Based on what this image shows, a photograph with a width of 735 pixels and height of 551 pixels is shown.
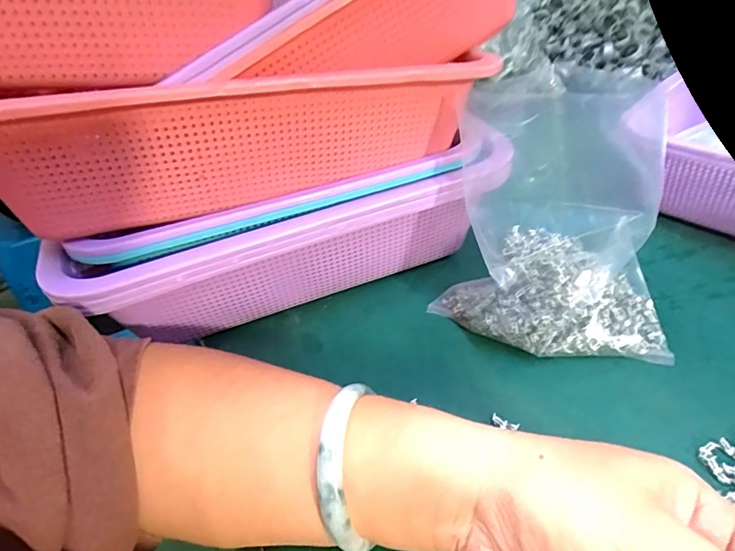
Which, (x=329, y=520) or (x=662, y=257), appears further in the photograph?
(x=662, y=257)

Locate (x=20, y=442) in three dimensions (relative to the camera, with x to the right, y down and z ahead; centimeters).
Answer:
(-12.9, 6.2, 17.5)

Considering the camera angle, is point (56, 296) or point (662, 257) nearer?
point (56, 296)

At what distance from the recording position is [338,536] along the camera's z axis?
18.1 cm

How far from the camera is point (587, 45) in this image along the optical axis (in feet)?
2.149

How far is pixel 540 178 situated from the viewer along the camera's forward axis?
0.323 metres

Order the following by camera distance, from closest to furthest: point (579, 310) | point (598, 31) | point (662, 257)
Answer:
point (579, 310), point (662, 257), point (598, 31)

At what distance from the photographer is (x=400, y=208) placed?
11.38 inches

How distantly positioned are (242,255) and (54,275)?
0.327ft

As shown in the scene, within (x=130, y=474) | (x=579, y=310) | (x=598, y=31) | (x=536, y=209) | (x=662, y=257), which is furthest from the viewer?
(x=598, y=31)

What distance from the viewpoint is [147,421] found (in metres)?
0.213

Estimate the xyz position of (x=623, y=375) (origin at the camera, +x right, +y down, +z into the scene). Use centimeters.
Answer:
(15.4, 6.0, 28.2)

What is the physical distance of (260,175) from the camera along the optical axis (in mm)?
310

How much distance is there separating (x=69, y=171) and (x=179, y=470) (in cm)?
14.7

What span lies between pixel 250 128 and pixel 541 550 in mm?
266

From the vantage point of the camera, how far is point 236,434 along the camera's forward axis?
200 millimetres

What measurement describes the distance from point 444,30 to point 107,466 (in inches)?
11.40

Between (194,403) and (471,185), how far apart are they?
201 mm

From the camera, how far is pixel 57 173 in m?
0.219

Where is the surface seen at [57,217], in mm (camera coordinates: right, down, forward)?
(-156, -29, 236)

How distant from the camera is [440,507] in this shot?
172 mm

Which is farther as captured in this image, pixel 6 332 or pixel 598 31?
pixel 598 31

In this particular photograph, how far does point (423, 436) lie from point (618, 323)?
177 millimetres
